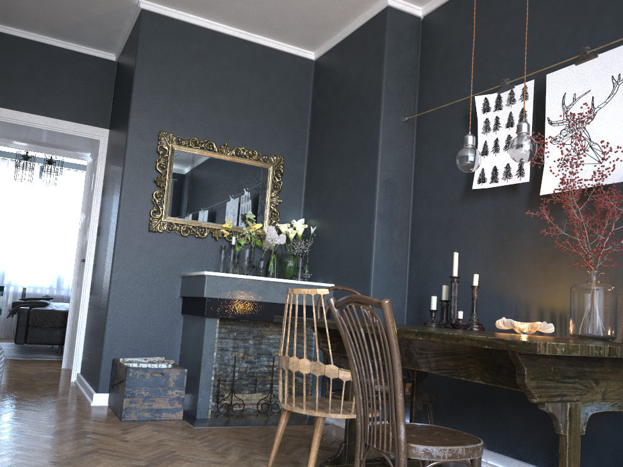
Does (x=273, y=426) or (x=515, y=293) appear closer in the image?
(x=515, y=293)

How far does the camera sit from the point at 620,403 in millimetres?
1817

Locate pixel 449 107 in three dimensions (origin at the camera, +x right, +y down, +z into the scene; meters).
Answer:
(0.91, -0.84, 3.78)

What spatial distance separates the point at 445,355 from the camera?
206cm

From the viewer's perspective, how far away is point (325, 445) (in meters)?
3.25

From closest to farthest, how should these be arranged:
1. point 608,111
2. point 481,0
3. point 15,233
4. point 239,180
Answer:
1. point 608,111
2. point 481,0
3. point 239,180
4. point 15,233

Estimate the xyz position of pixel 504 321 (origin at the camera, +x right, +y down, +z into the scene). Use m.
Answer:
(0.87, 0.40, 2.57)

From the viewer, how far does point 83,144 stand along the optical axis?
5618 millimetres

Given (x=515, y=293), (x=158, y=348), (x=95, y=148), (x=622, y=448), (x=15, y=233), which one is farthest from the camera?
(x=15, y=233)

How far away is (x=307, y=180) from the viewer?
4850mm

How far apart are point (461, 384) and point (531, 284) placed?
0.76 meters

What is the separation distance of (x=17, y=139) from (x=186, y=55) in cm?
227

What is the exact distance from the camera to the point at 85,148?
5.76 metres

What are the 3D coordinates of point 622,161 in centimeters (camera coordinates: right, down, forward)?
(137, -32, 253)

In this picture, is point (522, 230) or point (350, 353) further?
point (522, 230)

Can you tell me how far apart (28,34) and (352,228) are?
3381 millimetres

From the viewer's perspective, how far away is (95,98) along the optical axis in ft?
17.1

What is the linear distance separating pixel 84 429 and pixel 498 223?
263 cm

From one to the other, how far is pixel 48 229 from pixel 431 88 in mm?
7247

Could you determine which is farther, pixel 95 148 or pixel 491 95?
pixel 95 148

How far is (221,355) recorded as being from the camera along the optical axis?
14.3 ft

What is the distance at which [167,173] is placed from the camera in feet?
14.1

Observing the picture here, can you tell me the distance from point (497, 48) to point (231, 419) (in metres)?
2.90
